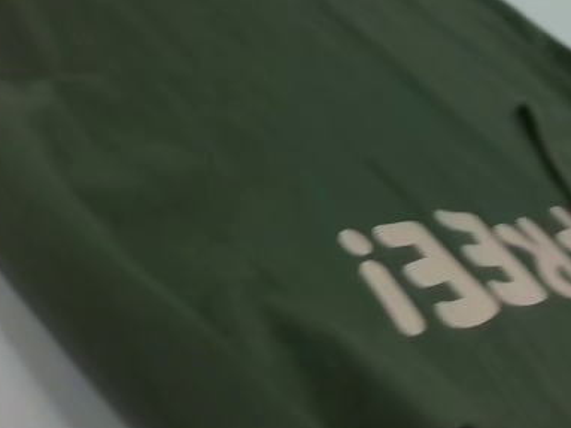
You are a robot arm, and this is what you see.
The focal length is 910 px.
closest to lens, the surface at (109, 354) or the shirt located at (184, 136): the surface at (109, 354)
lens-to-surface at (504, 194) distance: 432 mm
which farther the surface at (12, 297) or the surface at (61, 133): the surface at (61, 133)
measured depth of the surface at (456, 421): 255 mm
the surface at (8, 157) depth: 271 mm
